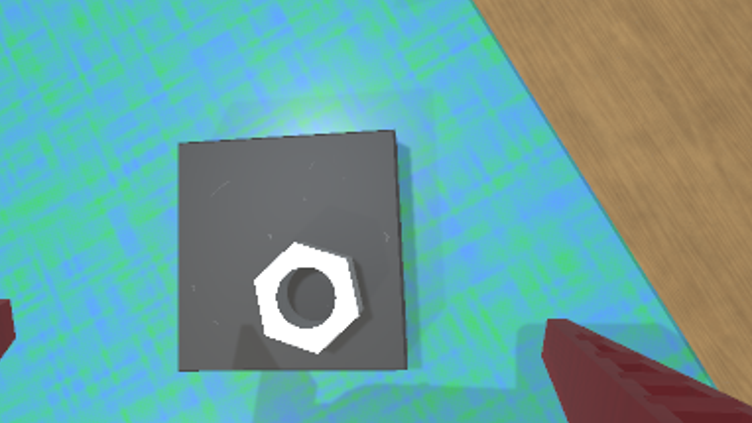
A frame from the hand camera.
**Question:** With a tolerance of 2 cm, is the gripper pointed at the nut?
**Answer:** no

**Question:** From where the fingers are now, what move reaches pixel (491, 46)? Give all three directions.
**Answer:** 7.4 cm to the right, 4.3 cm up, 14.4 cm forward

**Question:** Suppose you drive the end effector forward by 4 cm. Would you still come up short of the box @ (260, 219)?
**Answer:** yes

**Question:** How far are the fingers' ends from pixel (473, 274)?
**Answer:** 13.4 cm

